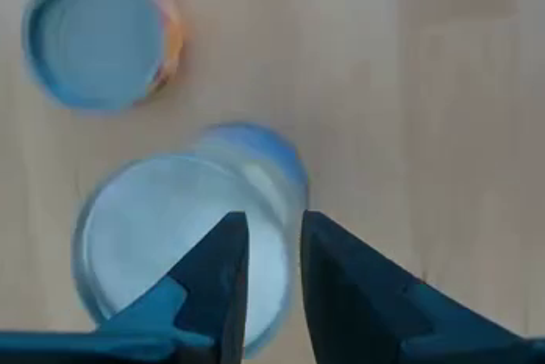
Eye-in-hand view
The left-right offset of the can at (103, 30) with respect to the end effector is 6.2 centimetres left.
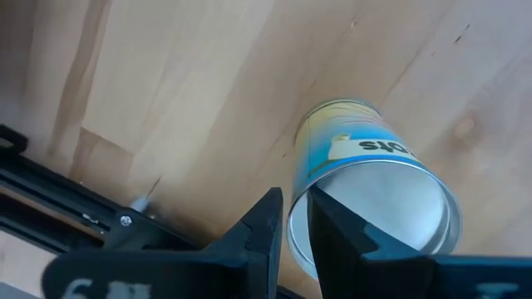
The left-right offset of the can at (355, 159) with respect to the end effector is 2.2 centimetres right.
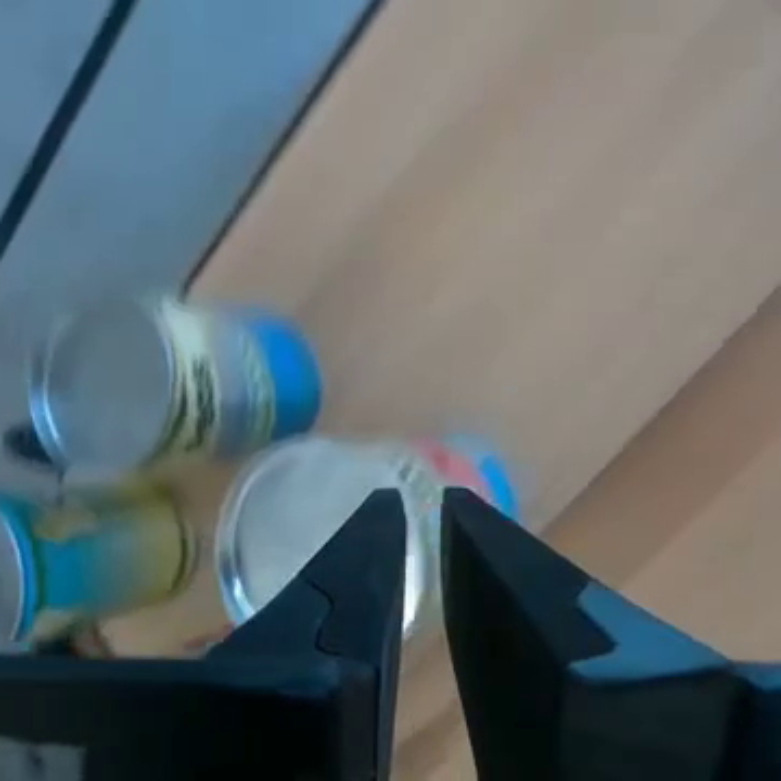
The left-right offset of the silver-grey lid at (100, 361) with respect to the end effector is 9.7 centimetres left.
